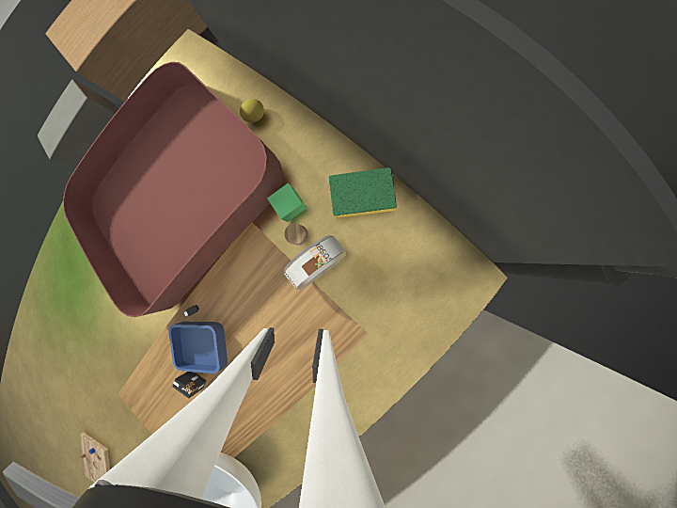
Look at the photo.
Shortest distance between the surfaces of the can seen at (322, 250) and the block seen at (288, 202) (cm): 6 centimetres
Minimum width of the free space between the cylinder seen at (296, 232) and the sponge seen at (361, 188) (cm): 5 centimetres
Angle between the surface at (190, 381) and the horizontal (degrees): 90 deg
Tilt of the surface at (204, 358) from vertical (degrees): 90 deg
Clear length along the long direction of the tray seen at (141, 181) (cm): 34 centimetres
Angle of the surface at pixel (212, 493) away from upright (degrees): 41 deg
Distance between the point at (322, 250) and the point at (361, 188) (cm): 11 centimetres
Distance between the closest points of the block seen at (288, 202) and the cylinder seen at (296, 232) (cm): 1 centimetre
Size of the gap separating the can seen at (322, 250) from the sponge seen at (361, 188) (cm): 3 centimetres
